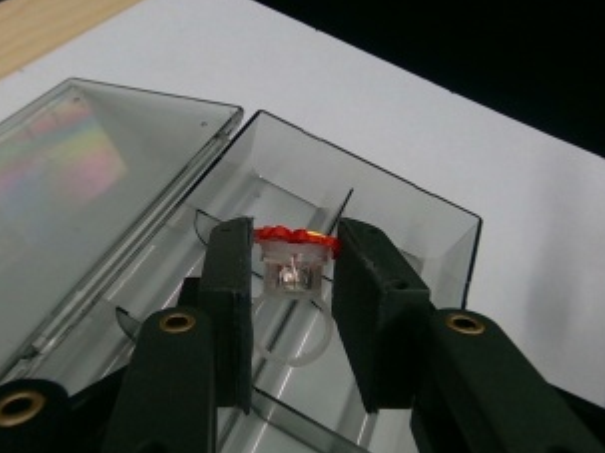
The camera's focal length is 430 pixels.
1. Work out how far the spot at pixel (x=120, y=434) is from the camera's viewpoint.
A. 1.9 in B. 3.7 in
A
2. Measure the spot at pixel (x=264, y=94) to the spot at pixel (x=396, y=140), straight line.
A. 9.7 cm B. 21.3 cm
A
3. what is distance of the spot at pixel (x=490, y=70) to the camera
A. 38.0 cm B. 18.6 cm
A
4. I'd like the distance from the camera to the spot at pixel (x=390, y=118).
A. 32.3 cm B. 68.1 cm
A
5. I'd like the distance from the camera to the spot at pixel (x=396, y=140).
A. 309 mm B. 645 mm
A
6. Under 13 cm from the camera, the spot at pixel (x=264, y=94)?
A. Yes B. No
B
